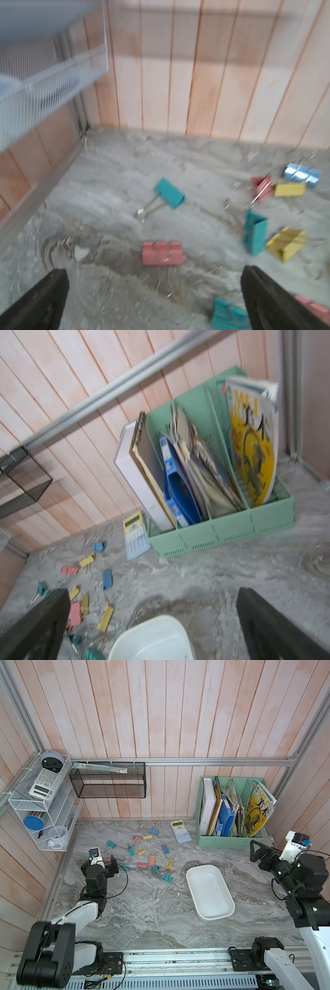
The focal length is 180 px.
I want to know the distance between the gripper fingertips and the pink clip seen at (162, 253). (Unit: inches) Tell me briefly.
Roughly 6 inches.
